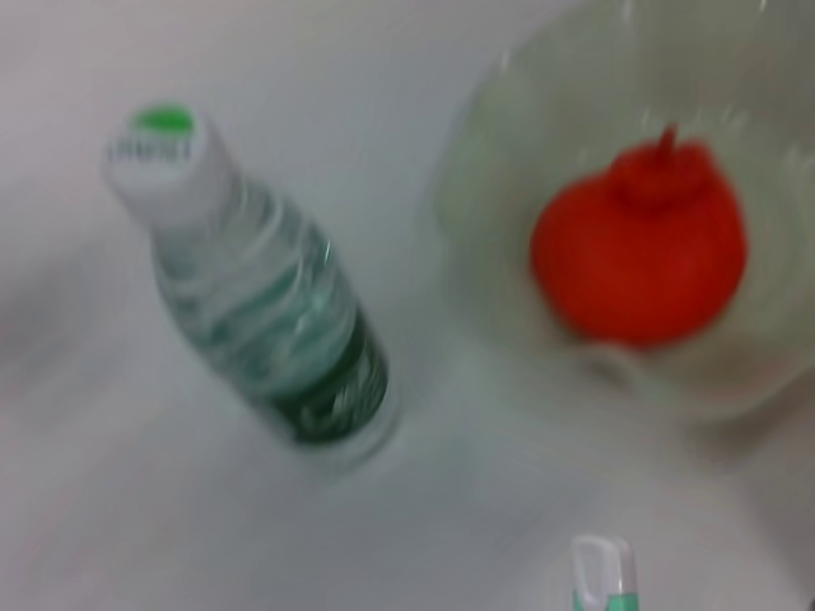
Any idea how wide the bottle located at 252,285 is?

56 mm

Identify whichever of the bottle located at 252,285 and the white cap located at 168,166 lies farther from the camera.

the bottle

Give me the width of the white cap located at 168,166, please.

31 mm

